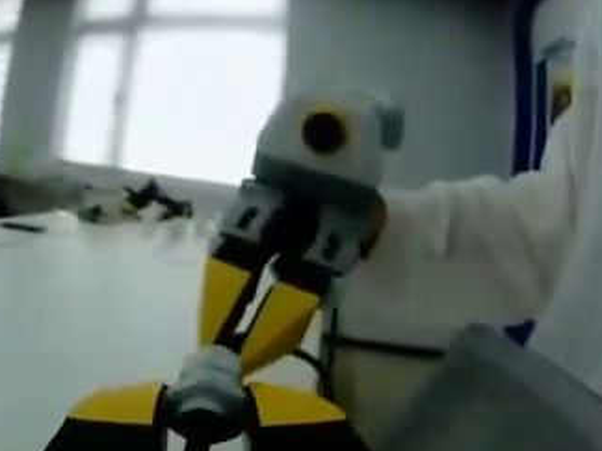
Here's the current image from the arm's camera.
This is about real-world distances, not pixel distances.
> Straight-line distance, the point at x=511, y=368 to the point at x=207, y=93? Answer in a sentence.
The point at x=207, y=93 lies at a distance from the point at x=511, y=368 of about 2.53m.
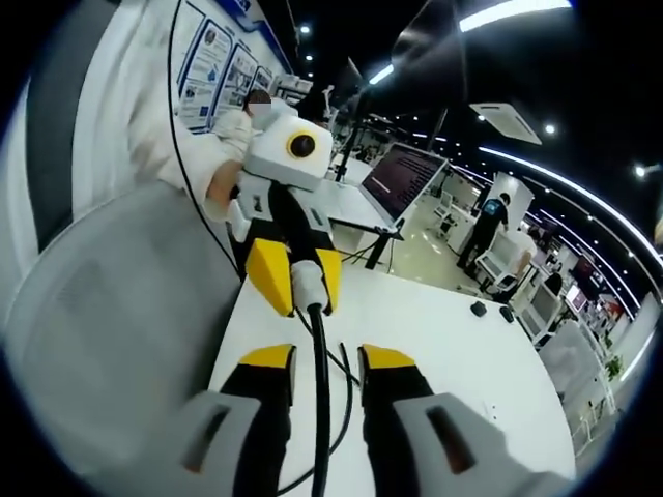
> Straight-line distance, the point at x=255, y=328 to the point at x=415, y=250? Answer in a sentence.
The point at x=415, y=250 lies at a distance from the point at x=255, y=328 of about 3.27m.
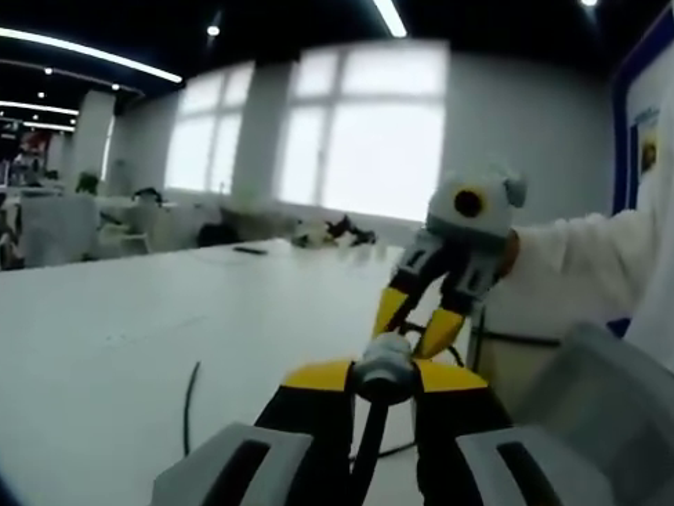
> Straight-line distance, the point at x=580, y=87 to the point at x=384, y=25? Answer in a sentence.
The point at x=384, y=25 lies at a distance from the point at x=580, y=87 of about 2.03m.
